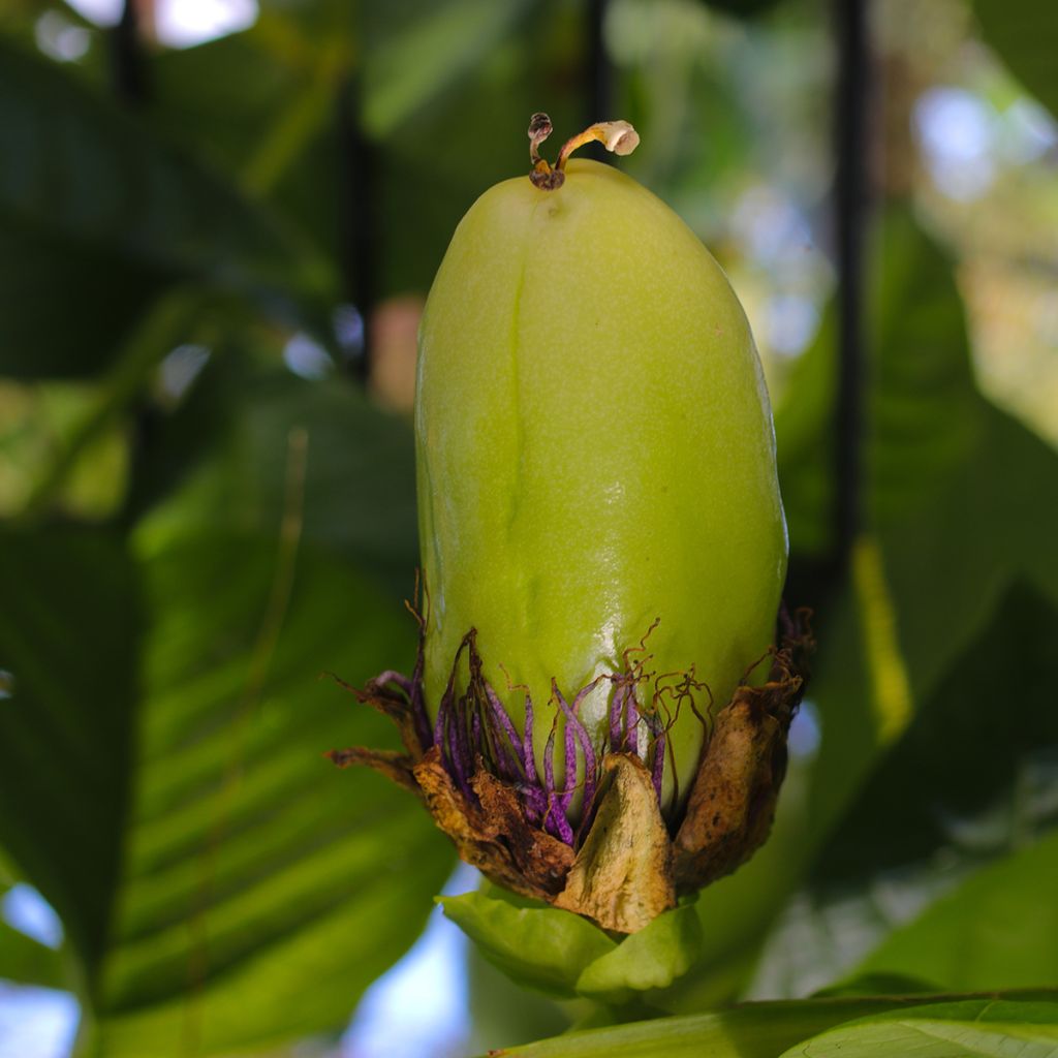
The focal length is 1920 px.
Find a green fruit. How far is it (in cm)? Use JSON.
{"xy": [590, 457], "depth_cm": 31.7}
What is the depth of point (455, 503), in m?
0.329
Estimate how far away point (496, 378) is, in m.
0.318
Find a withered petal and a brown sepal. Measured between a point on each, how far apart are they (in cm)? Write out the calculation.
Withered petal: at (622, 852), depth ≈ 32.5 cm
Brown sepal: at (743, 770), depth ≈ 32.9 cm
Difference across the image ≈ 2.5 cm
Depth difference = 32.9 − 32.5 = 0.4 cm
Straight-line distance = √(difference across the image² + depth difference²) = √(2.5² + 0.4²) = 2.5 cm
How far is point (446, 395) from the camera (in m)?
0.324
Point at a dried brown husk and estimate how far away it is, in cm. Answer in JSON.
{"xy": [619, 809], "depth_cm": 32.3}
